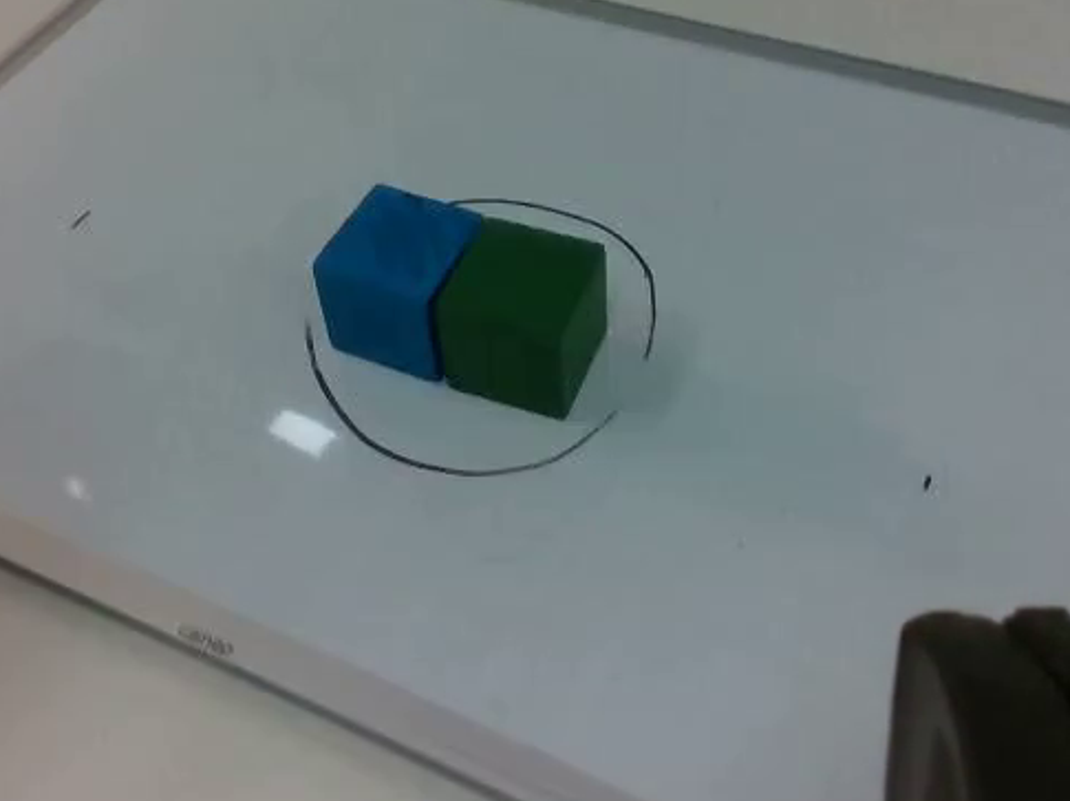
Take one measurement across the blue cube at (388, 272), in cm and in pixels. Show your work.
Physical size ≈ 6.6 cm
Opposite edges: (366, 359), (409, 194)
Size in pixels = √((409 - 366)² + (359 - 194)²) = 171 px
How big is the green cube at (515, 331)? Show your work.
Physical size ≈ 6.6 cm
Opposite edges: (496, 401), (545, 231)
Size in pixels = √((545 - 496)² + (401 - 231)²) = 177 px
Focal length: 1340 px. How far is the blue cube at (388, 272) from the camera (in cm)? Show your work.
Distance from the camera = focal length × physical size / size in pixels = 1340 × 6.6 / 171 = 51.7 cm
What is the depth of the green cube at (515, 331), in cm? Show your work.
Distance from the camera = focal length × physical size / size in pixels = 1340 × 6.6 / 177 = 50.0 cm
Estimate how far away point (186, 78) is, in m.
0.667
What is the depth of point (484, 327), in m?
0.477
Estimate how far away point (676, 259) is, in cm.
55.1
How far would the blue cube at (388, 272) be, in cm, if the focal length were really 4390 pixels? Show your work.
Distance from the camera = focal length × physical size / size in pixels = 4390 × 6.6 / 171 = 169.4 cm
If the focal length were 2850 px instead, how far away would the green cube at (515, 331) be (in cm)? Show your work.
Distance from the camera = focal length × physical size / size in pixels = 2850 × 6.6 / 177 = 106.3 cm
